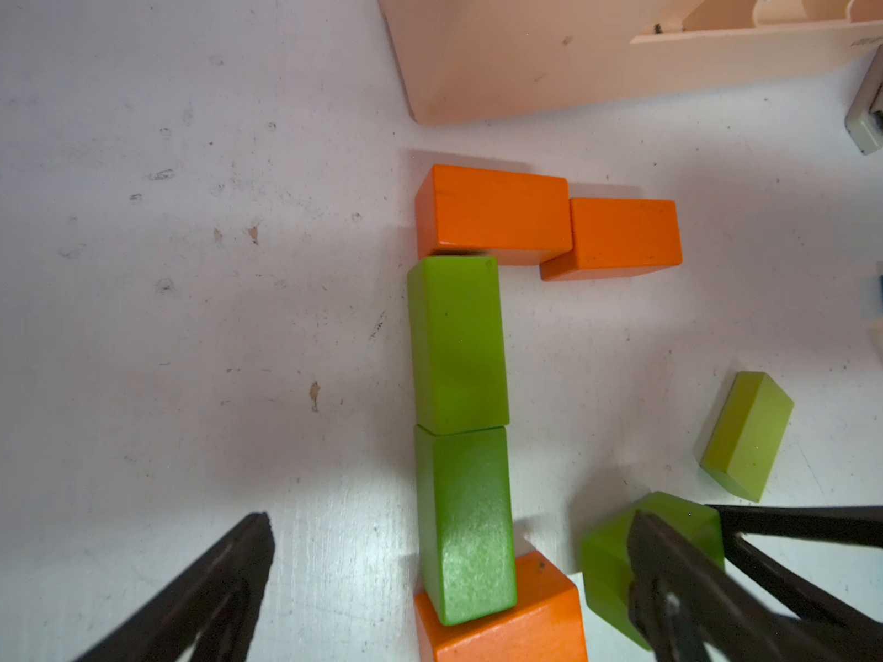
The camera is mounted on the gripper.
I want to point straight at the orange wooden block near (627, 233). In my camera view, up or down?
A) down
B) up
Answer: B) up
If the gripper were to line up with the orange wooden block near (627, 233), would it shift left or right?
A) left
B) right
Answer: B) right
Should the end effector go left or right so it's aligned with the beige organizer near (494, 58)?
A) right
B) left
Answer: A) right
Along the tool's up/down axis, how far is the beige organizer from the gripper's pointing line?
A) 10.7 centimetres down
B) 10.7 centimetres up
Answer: B) 10.7 centimetres up
